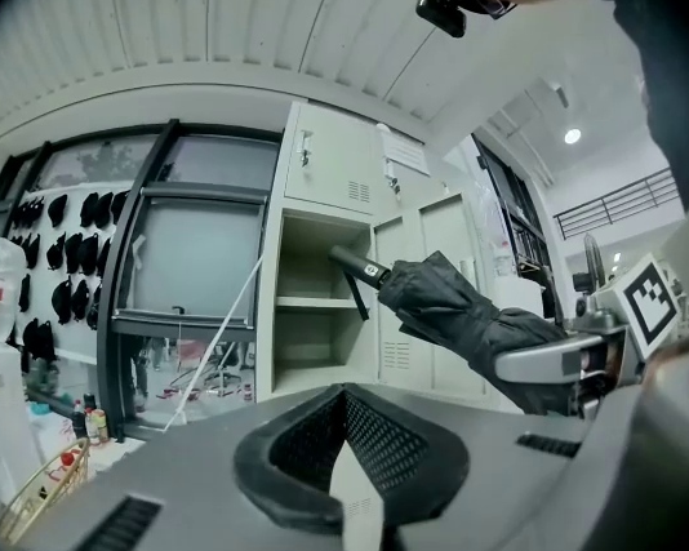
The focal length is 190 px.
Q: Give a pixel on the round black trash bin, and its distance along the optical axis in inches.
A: no round black trash bin visible
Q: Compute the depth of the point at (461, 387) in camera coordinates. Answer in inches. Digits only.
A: 12.0
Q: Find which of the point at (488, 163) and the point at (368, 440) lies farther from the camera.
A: point at (488, 163)
